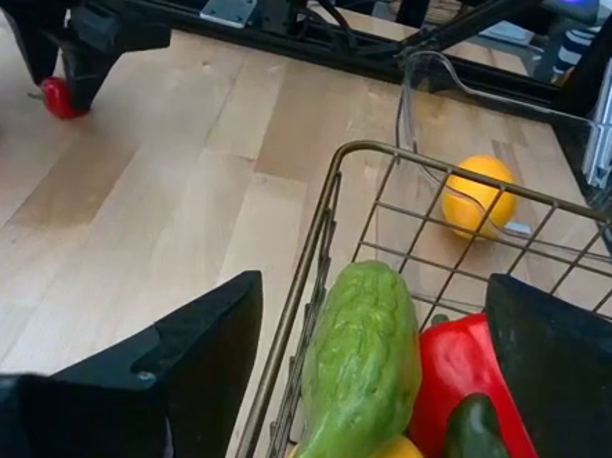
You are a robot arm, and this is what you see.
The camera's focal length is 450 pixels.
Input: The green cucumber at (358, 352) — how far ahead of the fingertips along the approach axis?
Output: 4.8 cm
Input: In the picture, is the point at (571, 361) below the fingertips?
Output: yes
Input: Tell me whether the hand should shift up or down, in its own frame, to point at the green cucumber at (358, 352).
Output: down
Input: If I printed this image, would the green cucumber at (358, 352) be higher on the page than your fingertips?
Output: no
